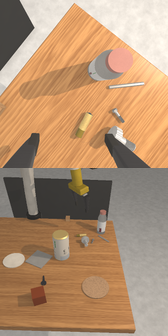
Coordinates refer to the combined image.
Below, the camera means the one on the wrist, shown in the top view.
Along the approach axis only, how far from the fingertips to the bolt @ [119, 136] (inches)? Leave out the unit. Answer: 3.6
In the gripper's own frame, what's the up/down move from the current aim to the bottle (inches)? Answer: 3.1 up
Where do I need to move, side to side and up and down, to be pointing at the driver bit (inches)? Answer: 4.6 right / 1.1 up
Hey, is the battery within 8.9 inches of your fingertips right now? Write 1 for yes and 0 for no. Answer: 1
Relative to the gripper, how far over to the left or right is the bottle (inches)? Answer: 1.9 right
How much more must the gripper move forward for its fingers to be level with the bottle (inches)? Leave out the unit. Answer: 1.2
